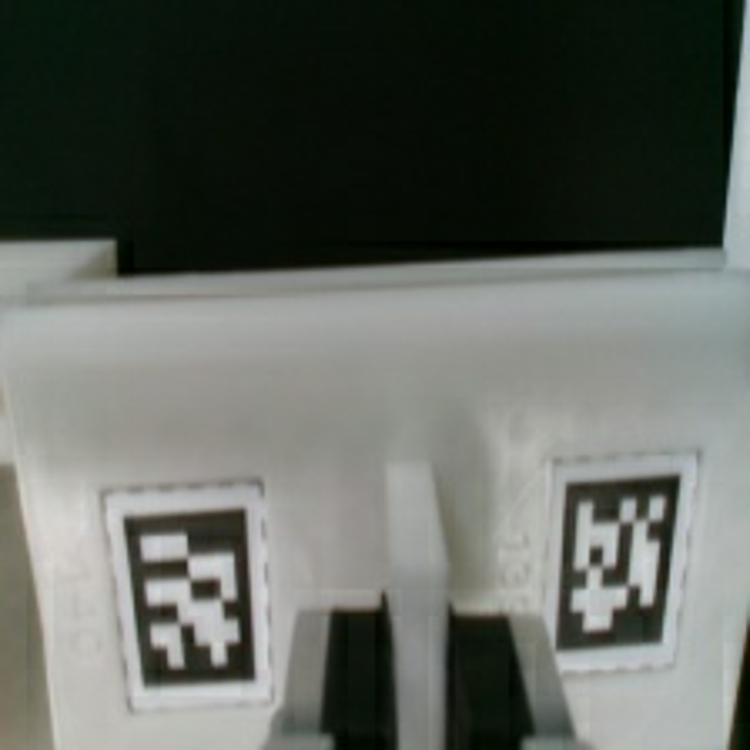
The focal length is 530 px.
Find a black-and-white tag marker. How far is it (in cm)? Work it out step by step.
Position in the image: (192, 577)
Edges: (118, 602), (265, 591)
Apparent size = sqrt((265 - 118)**2 + (602 - 591)**2) = 147 px
Real size ~ 3.3 cm
Depth = focal length * real size / apparent size = 530 * 3.3 / 147 = 11.9 cm
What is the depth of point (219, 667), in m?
0.124
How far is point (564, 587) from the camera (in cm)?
12.4
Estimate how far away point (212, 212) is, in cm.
13.7
